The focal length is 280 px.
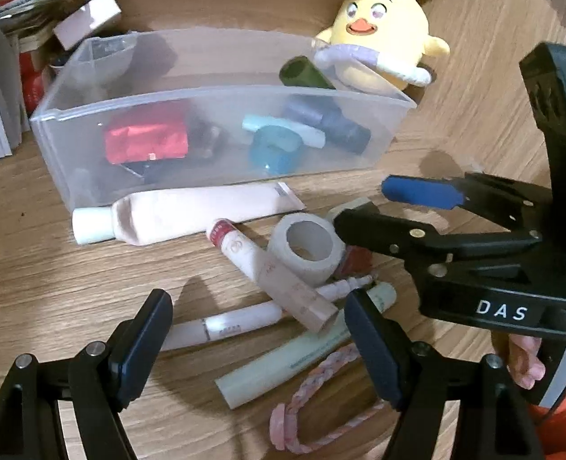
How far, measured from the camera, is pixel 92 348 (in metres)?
0.065

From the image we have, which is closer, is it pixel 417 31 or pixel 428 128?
pixel 417 31

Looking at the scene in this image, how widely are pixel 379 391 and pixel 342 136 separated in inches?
6.63

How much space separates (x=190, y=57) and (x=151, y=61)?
0.040m

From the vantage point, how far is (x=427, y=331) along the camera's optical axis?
15.2 centimetres

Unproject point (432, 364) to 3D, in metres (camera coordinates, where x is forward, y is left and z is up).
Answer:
(0.065, -0.045, -0.039)

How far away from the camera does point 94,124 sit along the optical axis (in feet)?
0.340

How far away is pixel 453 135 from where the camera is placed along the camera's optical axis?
0.355m

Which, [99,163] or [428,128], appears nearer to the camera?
[99,163]

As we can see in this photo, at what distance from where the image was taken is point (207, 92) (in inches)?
4.79

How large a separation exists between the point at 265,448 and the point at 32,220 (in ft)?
0.653

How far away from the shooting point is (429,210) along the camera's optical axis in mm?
230

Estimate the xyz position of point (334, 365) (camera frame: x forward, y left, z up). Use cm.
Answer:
(11.3, -2.4, -6.1)

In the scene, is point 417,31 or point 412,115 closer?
point 417,31

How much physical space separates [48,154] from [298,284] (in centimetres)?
14.3

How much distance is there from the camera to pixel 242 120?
147 mm

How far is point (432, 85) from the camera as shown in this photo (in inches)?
13.96

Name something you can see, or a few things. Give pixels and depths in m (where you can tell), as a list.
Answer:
- large pink tube [192,214]: 0.153 m
- pale green tube [295,362]: 0.112 m
- white pen [223,326]: 0.118 m
- pink braided band [317,407]
- clear plastic bin [214,129]
